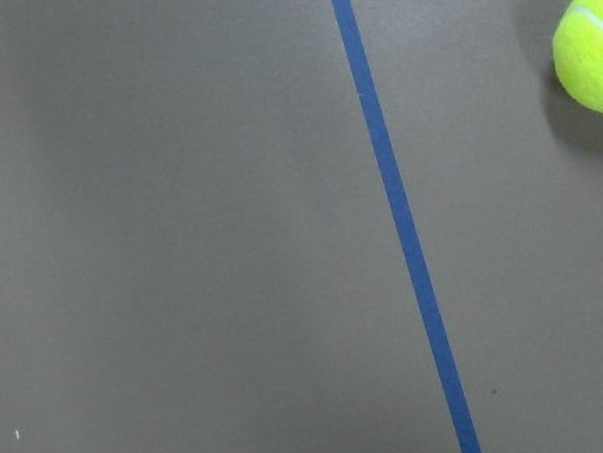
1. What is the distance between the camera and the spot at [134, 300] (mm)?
The depth is 371 millimeters.
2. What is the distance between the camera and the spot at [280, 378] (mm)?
The depth is 356 millimeters.
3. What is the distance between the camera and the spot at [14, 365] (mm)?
The depth is 378 millimeters.
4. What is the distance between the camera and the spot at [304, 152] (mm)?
The depth is 362 millimeters.
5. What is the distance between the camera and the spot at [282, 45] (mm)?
The depth is 368 millimeters.
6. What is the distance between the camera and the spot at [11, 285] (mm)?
The depth is 382 millimeters.
